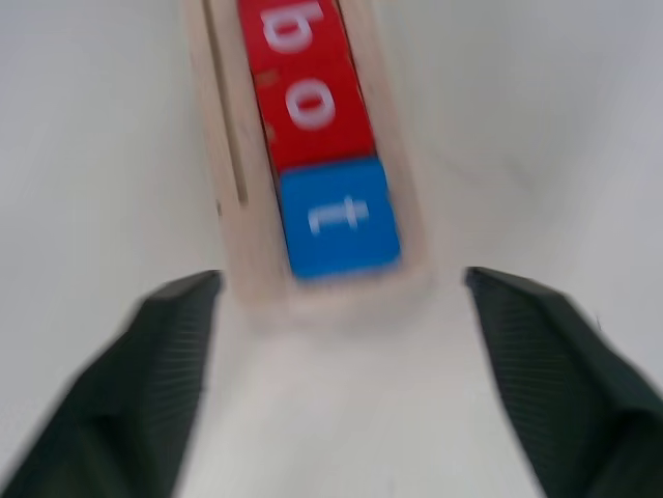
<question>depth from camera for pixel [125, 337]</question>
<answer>2.6 inches</answer>
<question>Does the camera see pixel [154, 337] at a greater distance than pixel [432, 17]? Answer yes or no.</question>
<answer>no</answer>
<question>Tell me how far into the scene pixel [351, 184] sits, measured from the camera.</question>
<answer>4.4 inches</answer>
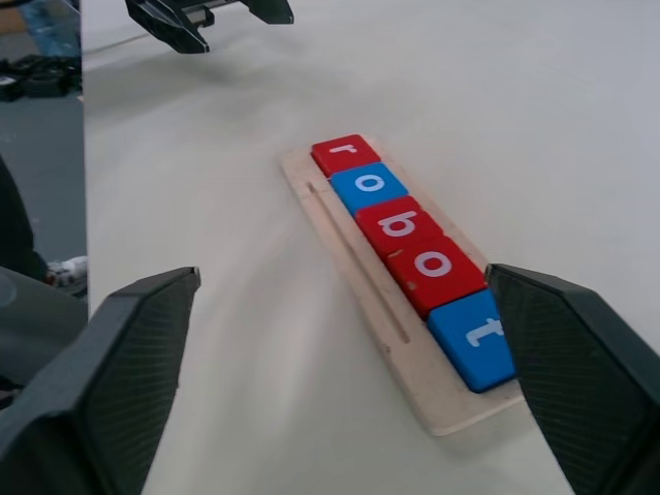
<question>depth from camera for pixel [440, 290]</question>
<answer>6.3 inches</answer>
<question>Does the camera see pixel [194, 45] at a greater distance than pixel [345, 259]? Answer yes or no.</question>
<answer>yes</answer>
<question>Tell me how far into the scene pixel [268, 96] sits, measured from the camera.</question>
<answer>11.8 inches</answer>
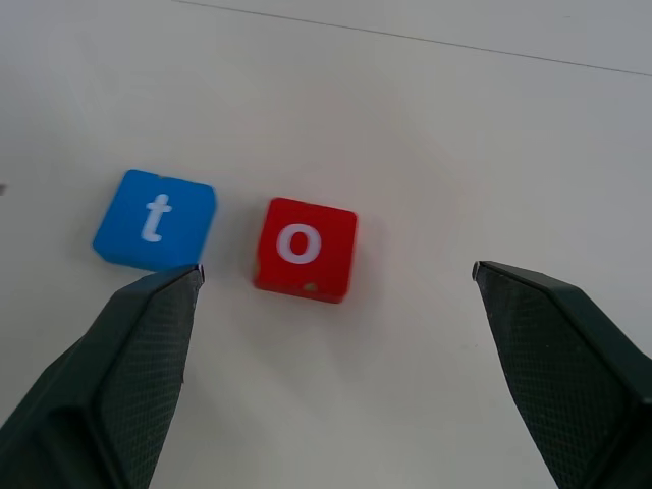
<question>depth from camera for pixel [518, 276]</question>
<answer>3.3 inches</answer>
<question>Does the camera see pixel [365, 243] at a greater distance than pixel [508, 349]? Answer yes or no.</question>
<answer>yes</answer>
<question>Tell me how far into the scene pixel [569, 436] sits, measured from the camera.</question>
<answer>2.6 inches</answer>
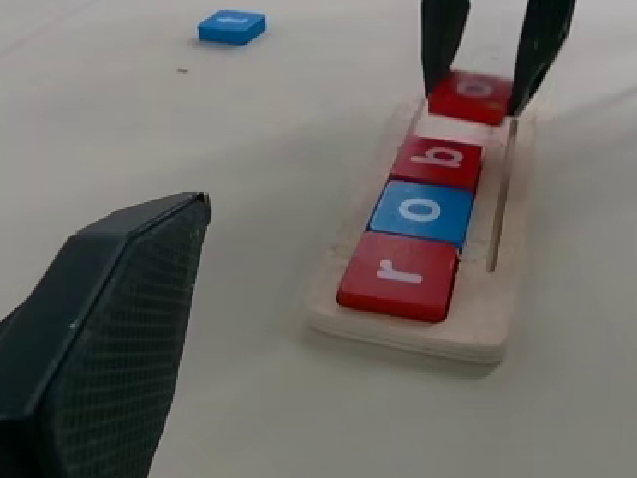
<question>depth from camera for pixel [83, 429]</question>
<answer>2.7 inches</answer>
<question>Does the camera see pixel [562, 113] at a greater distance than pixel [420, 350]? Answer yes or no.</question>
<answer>yes</answer>
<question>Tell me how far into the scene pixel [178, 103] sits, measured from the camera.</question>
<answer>13.7 inches</answer>
